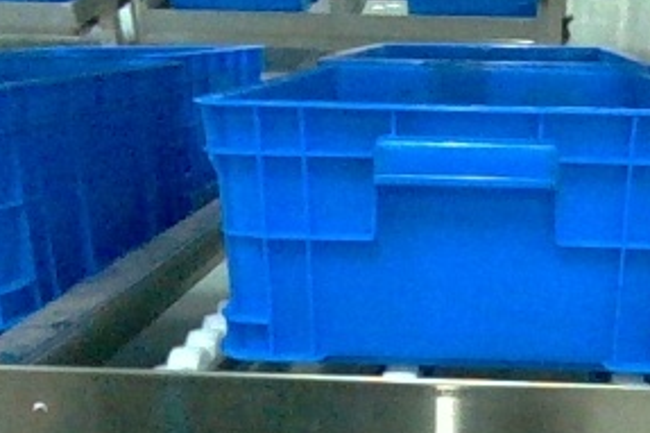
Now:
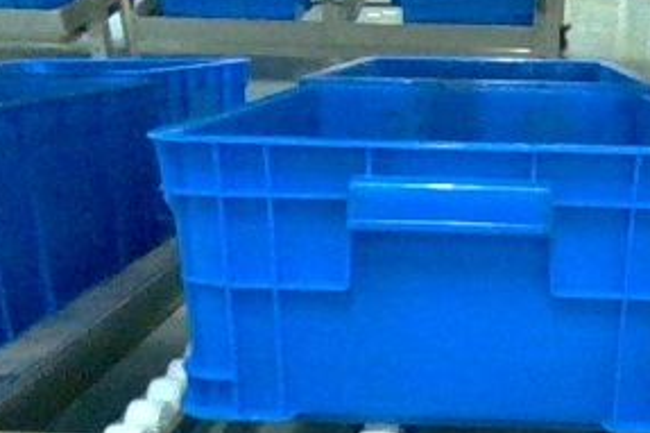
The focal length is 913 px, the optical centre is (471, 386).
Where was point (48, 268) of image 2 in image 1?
[90, 233]
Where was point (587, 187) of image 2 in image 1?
[589, 145]
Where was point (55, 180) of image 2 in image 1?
[95, 151]
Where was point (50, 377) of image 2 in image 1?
[99, 326]
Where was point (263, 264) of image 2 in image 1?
[297, 216]
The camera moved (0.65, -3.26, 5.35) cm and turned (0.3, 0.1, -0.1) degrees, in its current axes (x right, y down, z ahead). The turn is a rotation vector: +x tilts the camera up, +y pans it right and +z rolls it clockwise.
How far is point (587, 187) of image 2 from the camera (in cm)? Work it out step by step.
Match in image 1: (589, 145)
Lens distortion: small
With the camera's turn undone = (589, 145) rotated by (-0.3, -0.1, 0.1) degrees = (588, 150)
Shift in y = 150 - 187 = -37 px
Pixels from centre = 150 - 386 = -236 px
Depth = (focal length · move down - pixels from centre · move ahead) / shift = (913 · (-3.26) - (-236) · 5.35) / (-37) = (-2976.38 - (-1262.6)) / (-37) = -1713.78 / (-37) = 46.3 cm
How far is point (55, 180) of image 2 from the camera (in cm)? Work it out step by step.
Match in image 1: (95, 151)
Lens distortion: small
With the camera's turn undone = (95, 151) rotated by (-0.3, -0.1, 0.1) degrees = (94, 155)
Shift in x = 94 - 55 = 39 px
Pixels from centre = 94 - 471 = -377 px
Depth = (focal length · move right - pixels from centre · move ahead) / shift = (913 · 0.65 - (-377) · 5.35) / 39 = (593.45 - (-2016.95)) / 39 = 2610.4 / 39 = 66.9 cm
